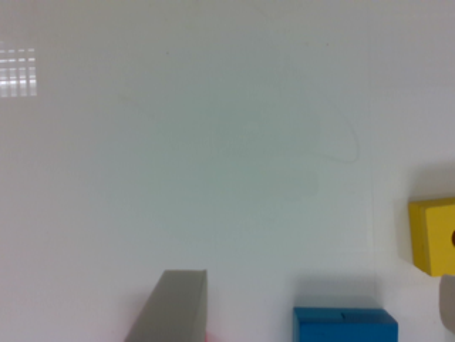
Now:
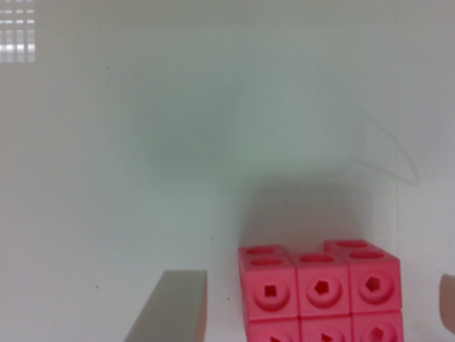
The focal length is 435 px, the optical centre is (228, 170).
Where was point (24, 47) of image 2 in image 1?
[27, 82]
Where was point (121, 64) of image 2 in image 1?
[115, 96]
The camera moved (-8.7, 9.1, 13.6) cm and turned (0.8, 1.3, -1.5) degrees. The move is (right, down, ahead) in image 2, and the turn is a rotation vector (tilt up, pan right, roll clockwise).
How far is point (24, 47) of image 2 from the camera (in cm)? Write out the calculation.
Same point in image 1: (27, 82)
Lens distortion: small
With the camera's turn undone = (27, 82) rotated by (-0.8, -1.3, 1.5) degrees = (18, 82)
Disparity in y = 82 - 47 = 35 px
Pixels from centre = 82 - 170 = -88 px
Depth = (focal length × move down - pixels from centre × move ahead) / disparity = (435 × 9.1 - (-88) × 13.6) / 35 = (3958.5 - (-1196.8)) / 35 = 5155.3 / 35 = 147.3 cm
